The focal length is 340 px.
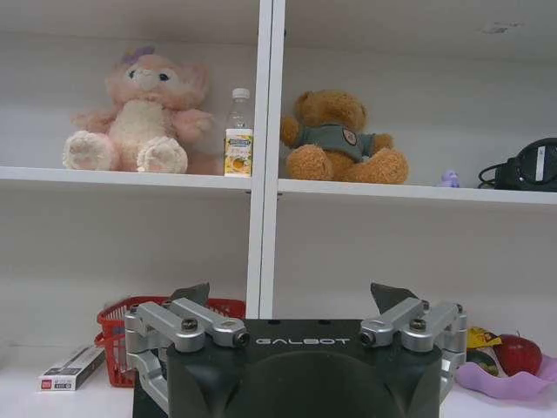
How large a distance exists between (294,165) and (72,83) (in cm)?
55.2

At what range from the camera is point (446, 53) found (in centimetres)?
74.7

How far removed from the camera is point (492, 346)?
652 millimetres

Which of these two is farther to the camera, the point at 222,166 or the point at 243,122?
the point at 222,166

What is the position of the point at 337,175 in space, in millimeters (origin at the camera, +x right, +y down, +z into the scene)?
(111, -63, 611)

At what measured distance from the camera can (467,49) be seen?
724 millimetres

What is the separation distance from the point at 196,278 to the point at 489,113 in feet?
2.45

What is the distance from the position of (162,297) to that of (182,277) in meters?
0.06

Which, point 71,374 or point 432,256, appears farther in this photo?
point 432,256

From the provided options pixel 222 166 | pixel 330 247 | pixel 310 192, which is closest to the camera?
pixel 310 192

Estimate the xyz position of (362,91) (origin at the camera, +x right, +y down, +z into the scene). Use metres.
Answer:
(0.193, -0.265, 0.754)

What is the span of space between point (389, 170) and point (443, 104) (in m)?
0.34

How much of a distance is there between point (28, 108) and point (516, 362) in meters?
1.10

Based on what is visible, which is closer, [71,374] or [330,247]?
[71,374]

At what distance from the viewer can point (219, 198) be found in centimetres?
67.8

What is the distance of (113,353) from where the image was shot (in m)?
0.54

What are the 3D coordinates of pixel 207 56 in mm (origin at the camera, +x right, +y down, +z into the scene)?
(-148, -337, 742)

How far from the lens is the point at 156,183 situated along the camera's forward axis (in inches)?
19.50

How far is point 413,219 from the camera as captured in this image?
750mm

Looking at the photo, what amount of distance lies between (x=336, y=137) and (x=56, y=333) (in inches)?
27.60

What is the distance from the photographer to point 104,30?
70.3 centimetres

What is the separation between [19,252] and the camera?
0.71 metres

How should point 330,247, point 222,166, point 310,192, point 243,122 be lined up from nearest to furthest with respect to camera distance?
point 310,192
point 243,122
point 222,166
point 330,247
